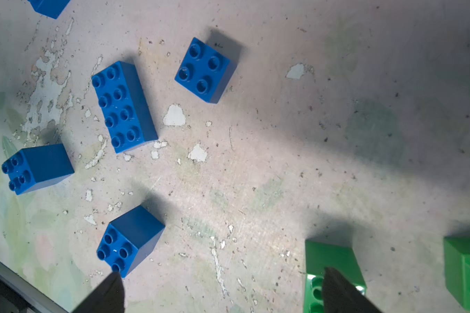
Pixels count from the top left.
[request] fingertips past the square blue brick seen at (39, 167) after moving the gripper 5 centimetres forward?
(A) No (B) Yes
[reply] (A) No
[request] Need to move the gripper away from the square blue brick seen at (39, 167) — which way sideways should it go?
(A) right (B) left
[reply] (A) right
